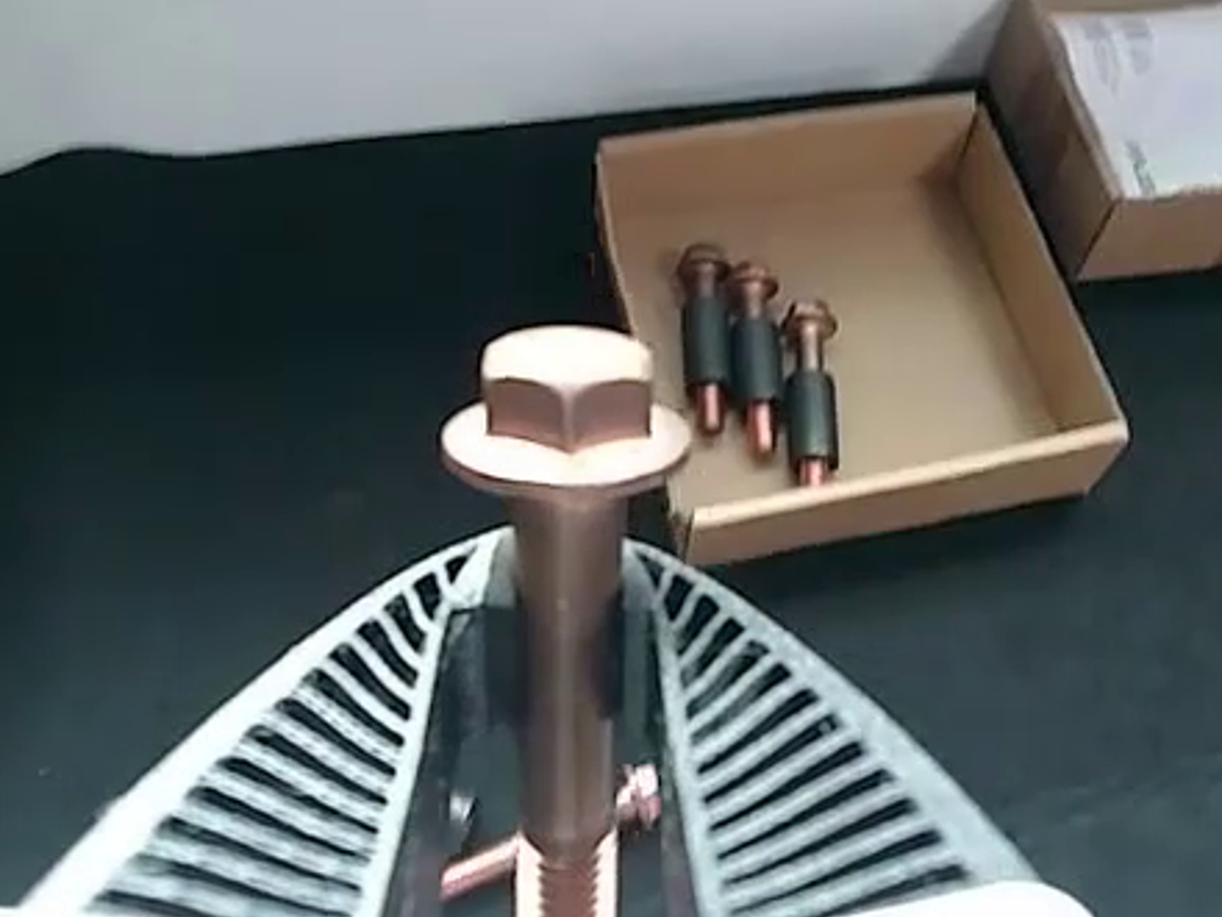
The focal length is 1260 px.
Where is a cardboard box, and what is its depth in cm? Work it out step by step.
Pixel: (884, 212)
Endpoints: (820, 111), (903, 525)
Size in the image = √((903 - 820)² + (525 - 111)²) = 422 px
Real size ≈ 15.2 cm
Depth = focal length · real size / size in the image = 1260 · 15.2 / 422 = 45.4 cm
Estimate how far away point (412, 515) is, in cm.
40.4
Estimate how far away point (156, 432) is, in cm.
40.5
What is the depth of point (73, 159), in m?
0.46
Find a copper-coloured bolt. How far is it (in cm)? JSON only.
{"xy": [562, 434], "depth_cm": 11.0}
